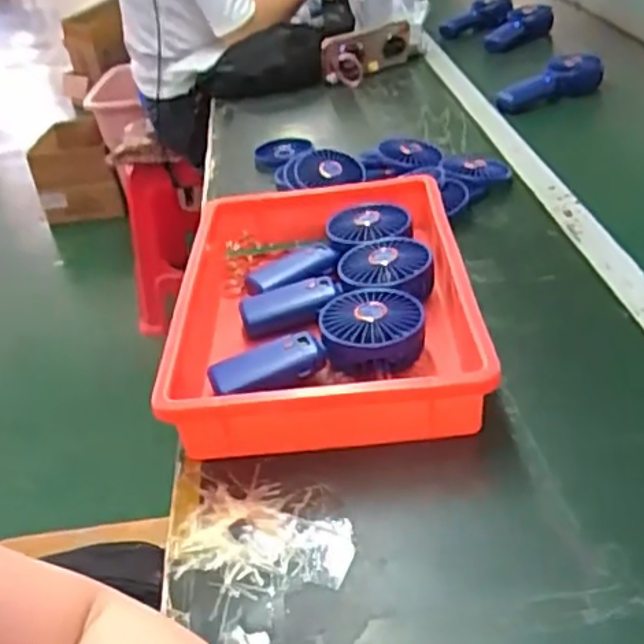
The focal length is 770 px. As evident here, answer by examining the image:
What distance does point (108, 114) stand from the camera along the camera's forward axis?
2.733 meters

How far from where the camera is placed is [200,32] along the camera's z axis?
1.740 m

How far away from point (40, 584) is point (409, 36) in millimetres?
1361

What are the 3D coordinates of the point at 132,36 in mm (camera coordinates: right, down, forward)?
(-448, -675, 1843)

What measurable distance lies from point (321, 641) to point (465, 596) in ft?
0.293

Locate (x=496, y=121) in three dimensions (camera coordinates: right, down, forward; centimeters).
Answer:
(27.5, -31.6, 121.0)

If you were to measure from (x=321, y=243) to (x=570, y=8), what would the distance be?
109.4cm

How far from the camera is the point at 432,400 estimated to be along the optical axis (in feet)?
1.747

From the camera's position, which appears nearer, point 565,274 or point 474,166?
point 565,274

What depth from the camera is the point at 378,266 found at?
714 millimetres

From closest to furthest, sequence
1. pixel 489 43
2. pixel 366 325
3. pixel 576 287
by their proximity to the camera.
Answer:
1. pixel 366 325
2. pixel 576 287
3. pixel 489 43

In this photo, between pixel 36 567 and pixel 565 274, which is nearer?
pixel 36 567

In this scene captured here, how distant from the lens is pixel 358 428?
0.553 m

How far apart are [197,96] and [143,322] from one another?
2.881 feet

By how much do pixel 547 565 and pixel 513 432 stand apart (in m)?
0.125

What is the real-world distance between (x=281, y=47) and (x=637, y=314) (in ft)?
2.751

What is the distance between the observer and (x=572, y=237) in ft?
2.696

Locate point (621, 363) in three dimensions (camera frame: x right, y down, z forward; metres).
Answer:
(0.250, 0.035, 0.632)

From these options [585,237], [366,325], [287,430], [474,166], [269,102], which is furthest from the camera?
[269,102]

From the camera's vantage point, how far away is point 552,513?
1.607 ft

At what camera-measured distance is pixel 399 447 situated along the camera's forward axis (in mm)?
567

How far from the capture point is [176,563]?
48.7cm

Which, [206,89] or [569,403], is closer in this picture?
[569,403]
